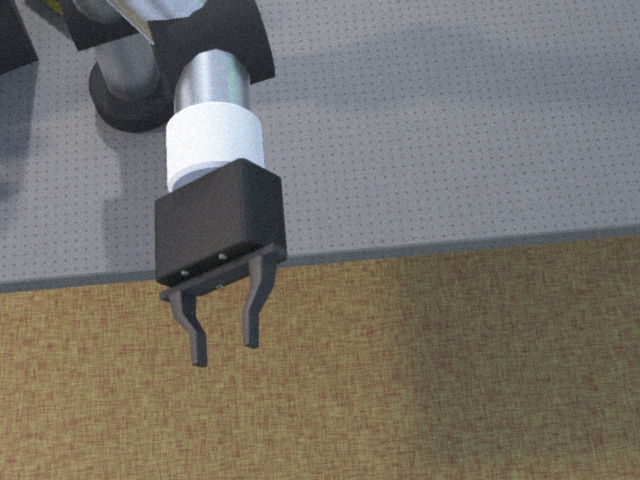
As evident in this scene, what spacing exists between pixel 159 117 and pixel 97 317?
0.88 metres

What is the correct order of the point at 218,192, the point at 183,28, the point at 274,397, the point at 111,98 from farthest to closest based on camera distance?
the point at 274,397, the point at 111,98, the point at 183,28, the point at 218,192

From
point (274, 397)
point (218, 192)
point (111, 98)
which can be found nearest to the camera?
point (218, 192)

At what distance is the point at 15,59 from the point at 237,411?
86.9cm

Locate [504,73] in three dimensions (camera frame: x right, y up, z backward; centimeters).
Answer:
(19.7, 17.8, -106.0)

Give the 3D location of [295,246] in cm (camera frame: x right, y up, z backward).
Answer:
(-2.4, -0.6, -98.5)

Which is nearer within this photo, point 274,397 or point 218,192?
point 218,192

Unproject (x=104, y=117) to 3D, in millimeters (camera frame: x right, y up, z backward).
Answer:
(-223, 127, -1026)

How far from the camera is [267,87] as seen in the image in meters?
1.06

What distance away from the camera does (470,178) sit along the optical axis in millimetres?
1012

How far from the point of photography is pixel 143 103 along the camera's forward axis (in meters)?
1.01

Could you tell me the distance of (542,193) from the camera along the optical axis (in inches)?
39.53

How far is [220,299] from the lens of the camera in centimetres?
183.2

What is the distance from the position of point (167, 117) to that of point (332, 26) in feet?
0.69

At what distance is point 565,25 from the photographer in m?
1.08

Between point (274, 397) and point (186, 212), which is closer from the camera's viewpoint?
point (186, 212)

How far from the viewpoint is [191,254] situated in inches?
25.51

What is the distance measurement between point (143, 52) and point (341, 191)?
0.24m

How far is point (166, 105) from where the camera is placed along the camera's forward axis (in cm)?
101.5

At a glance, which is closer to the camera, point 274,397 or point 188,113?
point 188,113

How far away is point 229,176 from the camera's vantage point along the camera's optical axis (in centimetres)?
64.8

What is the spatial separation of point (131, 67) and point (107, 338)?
0.94 m

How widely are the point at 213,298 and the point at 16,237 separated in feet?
2.80
